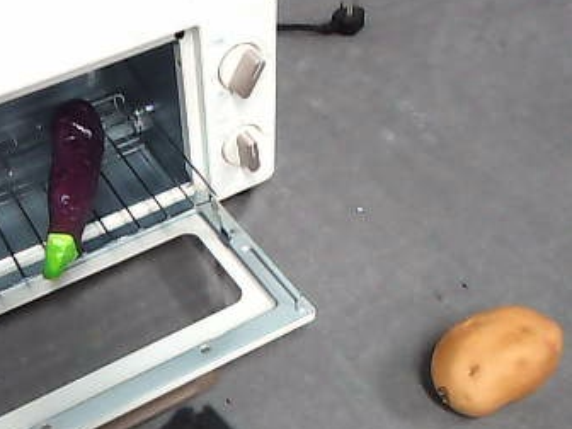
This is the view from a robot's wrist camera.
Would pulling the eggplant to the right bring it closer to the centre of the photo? Yes
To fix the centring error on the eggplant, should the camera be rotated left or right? Left
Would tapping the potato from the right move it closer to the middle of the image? Yes
